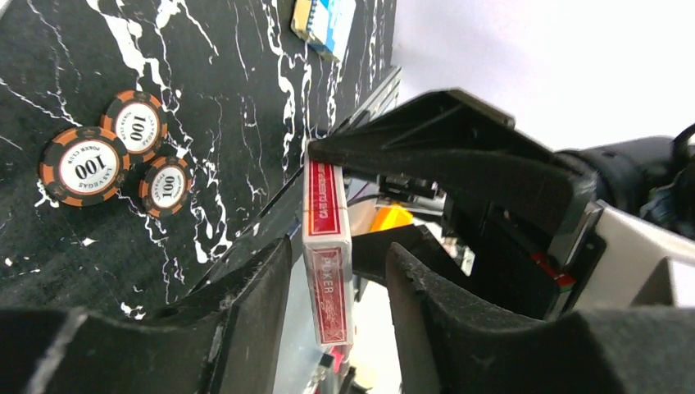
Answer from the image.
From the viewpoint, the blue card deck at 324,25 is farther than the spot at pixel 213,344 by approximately 26.5 cm.
